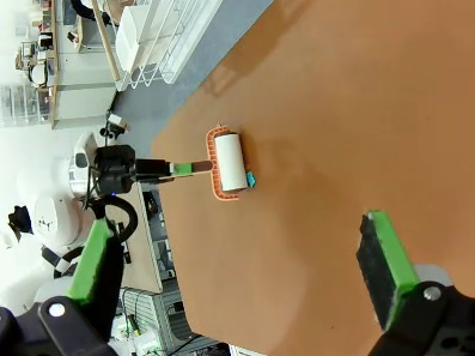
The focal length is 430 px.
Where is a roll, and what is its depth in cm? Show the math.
Location: (227, 144)
Edges: (226, 135), (235, 192)
Span in the image = √((235 − 226)² + (192 − 135)²) = 58 px
Actual span ≈ 10.6 cm
Distance = focal length × actual span ÷ span in the image = 430 × 10.6 ÷ 58 = 78.6 cm
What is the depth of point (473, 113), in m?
0.39
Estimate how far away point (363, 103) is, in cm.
53.1
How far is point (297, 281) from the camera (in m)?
0.68
